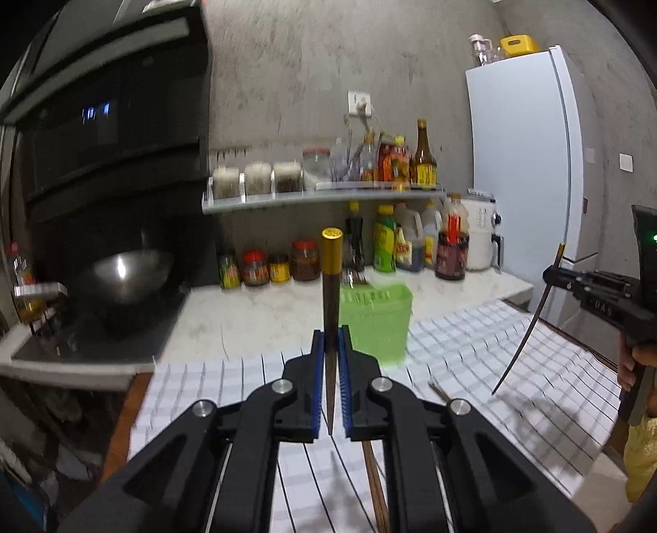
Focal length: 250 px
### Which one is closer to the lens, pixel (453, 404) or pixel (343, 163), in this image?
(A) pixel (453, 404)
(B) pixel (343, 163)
(A)

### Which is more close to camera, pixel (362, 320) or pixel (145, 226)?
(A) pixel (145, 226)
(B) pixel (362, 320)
(B)

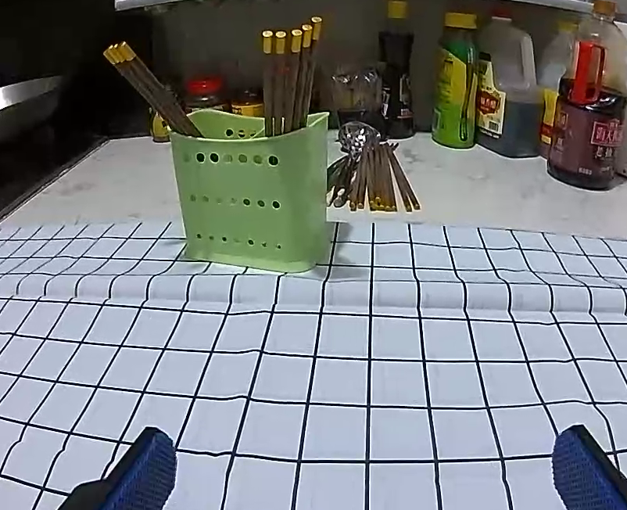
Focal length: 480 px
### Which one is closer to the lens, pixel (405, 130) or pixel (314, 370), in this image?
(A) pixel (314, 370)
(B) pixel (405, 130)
(A)

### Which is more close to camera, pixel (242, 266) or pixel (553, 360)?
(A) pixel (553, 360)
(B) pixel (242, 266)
(A)

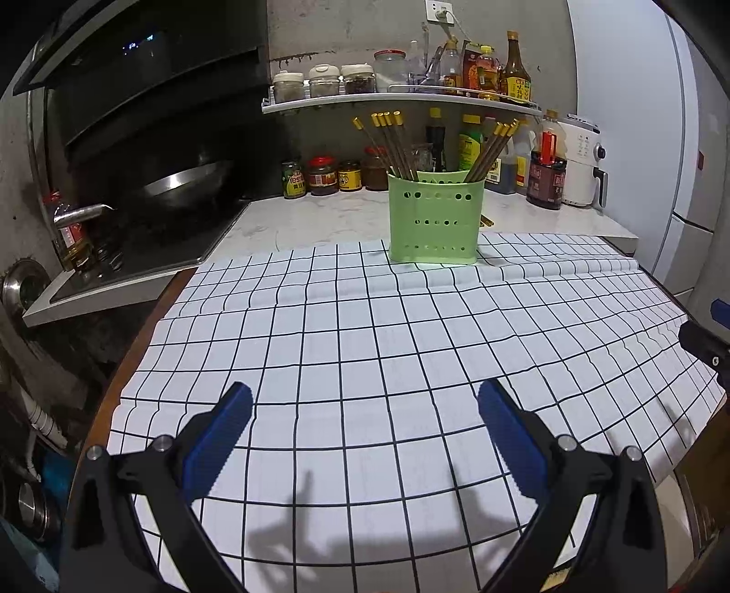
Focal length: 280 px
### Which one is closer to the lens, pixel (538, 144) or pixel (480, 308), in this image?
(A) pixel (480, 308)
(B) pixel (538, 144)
(A)

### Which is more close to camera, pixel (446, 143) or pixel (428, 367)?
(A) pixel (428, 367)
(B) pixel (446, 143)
(A)

